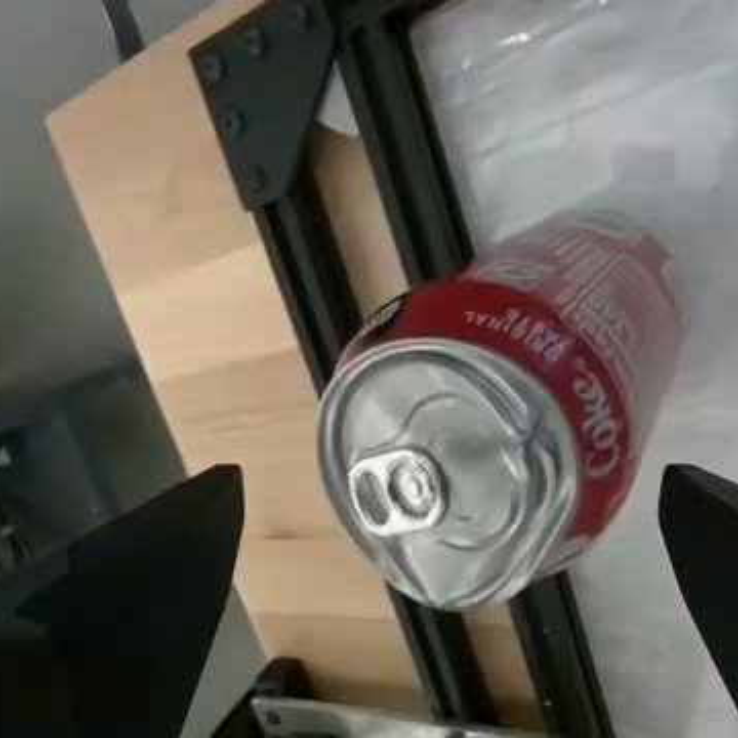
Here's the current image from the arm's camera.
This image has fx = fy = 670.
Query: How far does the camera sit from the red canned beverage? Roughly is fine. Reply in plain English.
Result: In camera coordinates, the red canned beverage has a depth of 11 centimetres.
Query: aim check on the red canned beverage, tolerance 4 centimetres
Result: Yep.
